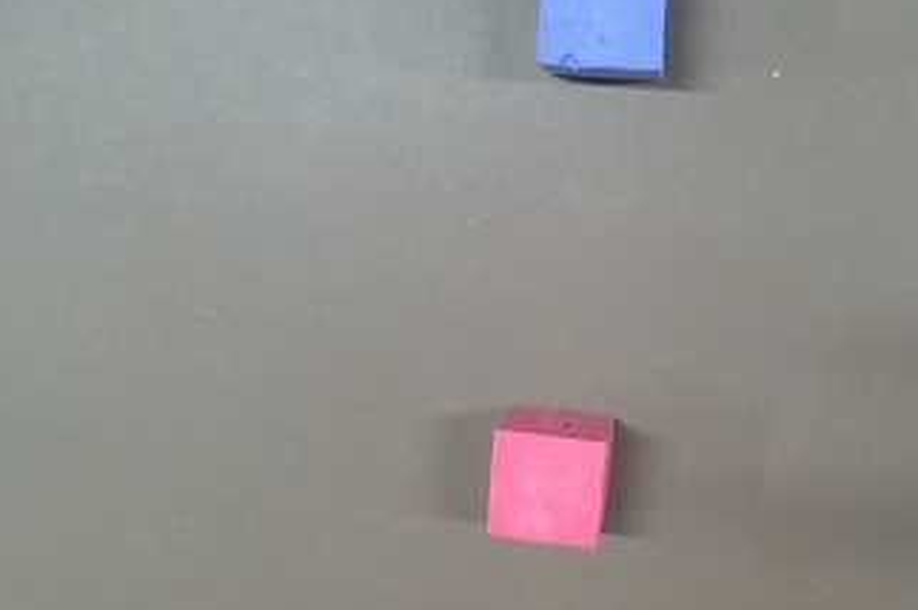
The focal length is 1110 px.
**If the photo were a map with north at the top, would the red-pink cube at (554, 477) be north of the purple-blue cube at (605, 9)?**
No

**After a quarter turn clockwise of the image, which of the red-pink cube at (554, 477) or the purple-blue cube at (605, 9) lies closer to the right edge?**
The purple-blue cube

